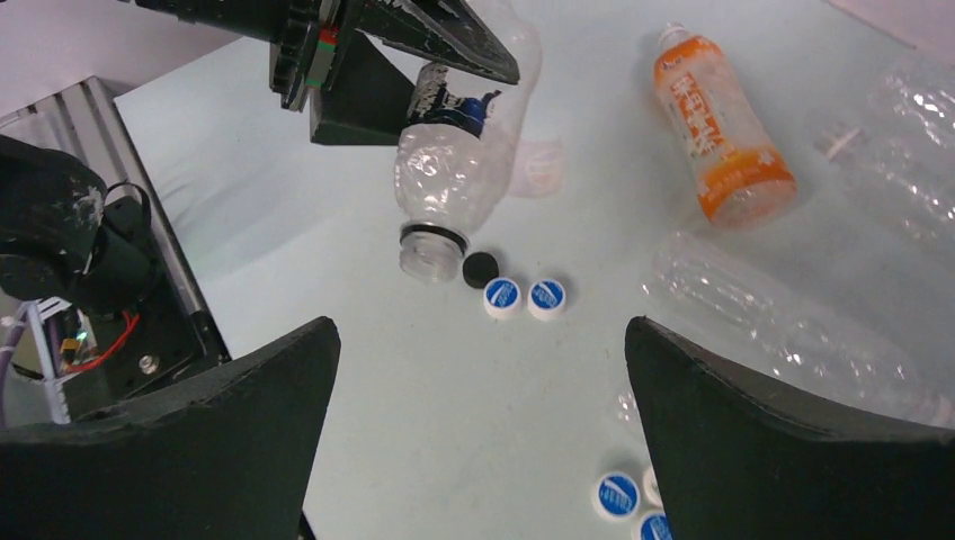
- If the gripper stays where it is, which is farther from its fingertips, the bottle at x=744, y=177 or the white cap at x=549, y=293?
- the bottle
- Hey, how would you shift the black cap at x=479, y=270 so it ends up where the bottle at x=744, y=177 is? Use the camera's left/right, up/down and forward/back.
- right by 20.0 cm, up by 7.0 cm, back by 3.8 cm
